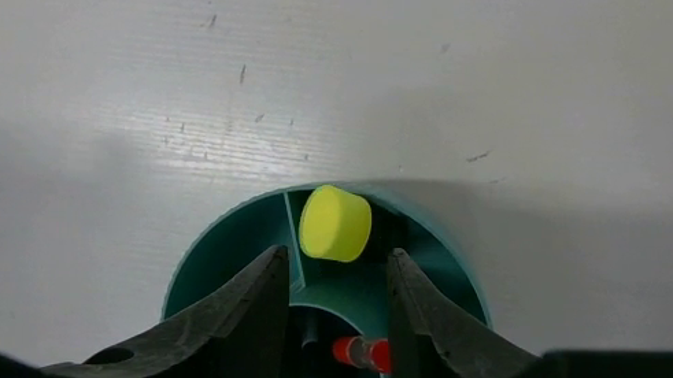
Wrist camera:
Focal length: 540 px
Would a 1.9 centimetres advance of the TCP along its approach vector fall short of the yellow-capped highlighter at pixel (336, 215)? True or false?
True

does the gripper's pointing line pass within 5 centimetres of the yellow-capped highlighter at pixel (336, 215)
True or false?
True

